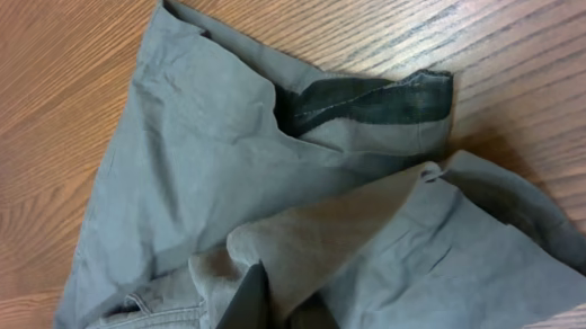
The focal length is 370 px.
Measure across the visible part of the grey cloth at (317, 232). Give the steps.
Actual size ≈ 42.0 cm
Endpoints: (97, 174), (581, 302)
Apparent size = √((581 - 97)² + (302 - 174)²) = 501 px
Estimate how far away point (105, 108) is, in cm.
37.5
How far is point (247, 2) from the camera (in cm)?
28.5
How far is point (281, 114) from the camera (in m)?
0.287
